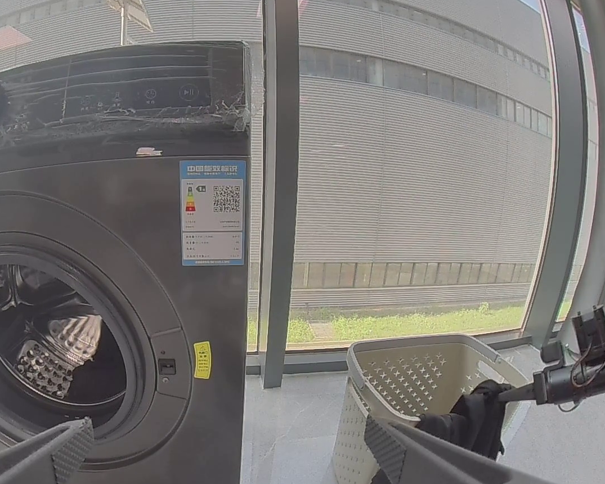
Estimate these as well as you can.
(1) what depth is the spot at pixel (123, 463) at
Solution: about 12.8 in
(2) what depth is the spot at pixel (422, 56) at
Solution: about 39.0 in
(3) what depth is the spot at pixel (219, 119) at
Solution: about 10.5 in
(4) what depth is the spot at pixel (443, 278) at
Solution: about 49.1 in
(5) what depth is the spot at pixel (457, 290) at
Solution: about 50.7 in
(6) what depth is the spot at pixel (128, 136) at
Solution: about 9.7 in
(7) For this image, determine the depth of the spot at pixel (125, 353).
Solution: about 11.7 in
